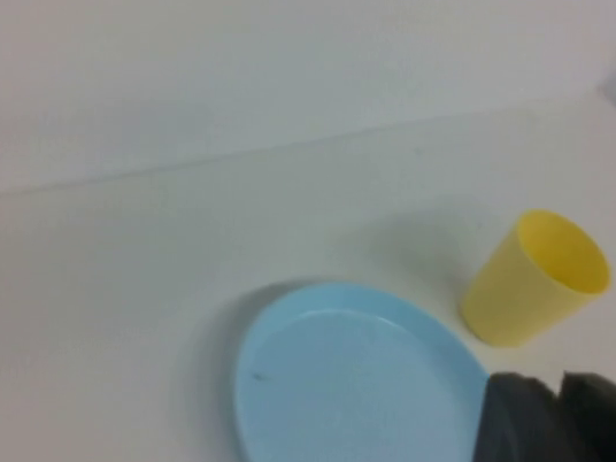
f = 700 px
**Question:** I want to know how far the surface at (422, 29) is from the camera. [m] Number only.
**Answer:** 0.639

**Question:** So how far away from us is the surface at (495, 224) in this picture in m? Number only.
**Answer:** 0.682

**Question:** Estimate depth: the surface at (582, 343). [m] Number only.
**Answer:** 0.596

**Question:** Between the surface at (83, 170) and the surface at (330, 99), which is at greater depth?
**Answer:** surface at (330, 99)

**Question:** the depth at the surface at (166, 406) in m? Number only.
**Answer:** 0.396

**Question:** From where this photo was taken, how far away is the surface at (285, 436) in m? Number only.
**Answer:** 0.409

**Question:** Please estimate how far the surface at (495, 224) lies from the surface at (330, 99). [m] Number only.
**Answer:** 0.203

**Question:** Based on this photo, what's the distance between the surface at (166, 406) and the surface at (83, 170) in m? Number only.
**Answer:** 0.197

